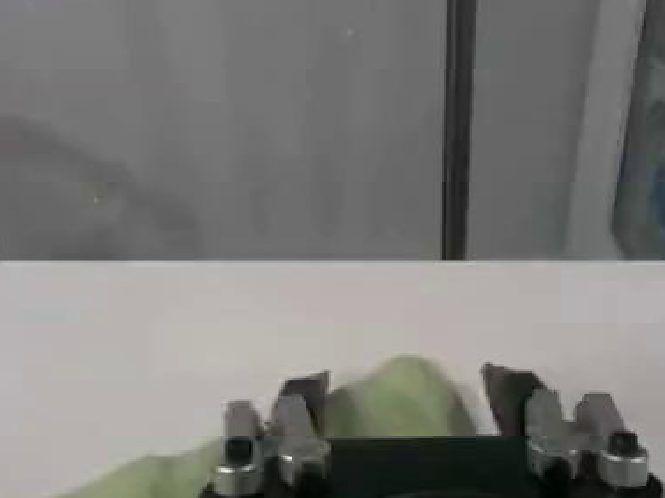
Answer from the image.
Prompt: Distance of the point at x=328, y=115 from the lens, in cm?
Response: Approximately 137.0 centimeters.

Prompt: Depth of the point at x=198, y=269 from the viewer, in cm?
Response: Estimated at 31.2 centimeters.

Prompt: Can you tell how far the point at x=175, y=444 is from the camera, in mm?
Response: Maybe 212 millimeters.

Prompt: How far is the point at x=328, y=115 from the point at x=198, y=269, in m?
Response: Just about 1.106 meters.

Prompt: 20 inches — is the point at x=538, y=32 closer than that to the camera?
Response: no

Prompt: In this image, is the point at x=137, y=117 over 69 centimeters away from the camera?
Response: yes

